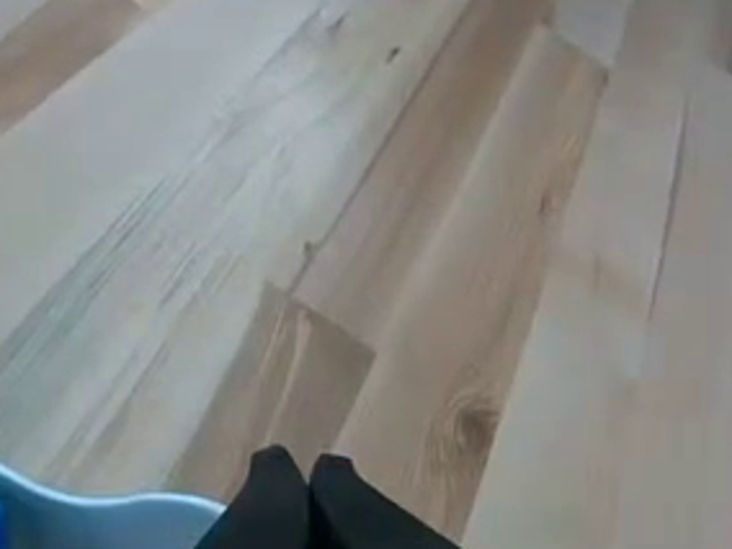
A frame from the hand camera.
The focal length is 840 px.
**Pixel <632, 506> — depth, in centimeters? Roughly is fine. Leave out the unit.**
27

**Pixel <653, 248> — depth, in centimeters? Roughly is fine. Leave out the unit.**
37

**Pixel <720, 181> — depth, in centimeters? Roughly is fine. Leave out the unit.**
43

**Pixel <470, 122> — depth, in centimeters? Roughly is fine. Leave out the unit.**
36

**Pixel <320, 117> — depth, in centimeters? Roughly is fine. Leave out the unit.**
32

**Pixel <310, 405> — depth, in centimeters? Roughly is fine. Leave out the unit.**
24

